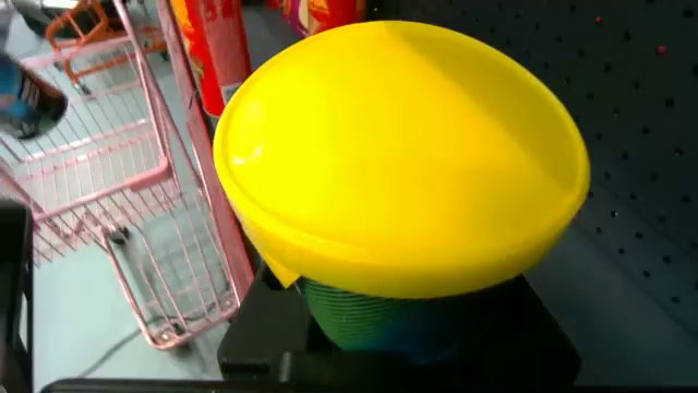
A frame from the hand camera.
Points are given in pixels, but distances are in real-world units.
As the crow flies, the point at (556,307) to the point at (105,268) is 1.425 m.
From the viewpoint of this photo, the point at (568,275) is 0.309 m away.
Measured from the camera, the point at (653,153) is 0.261 m away.
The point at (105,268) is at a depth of 1.263 m.
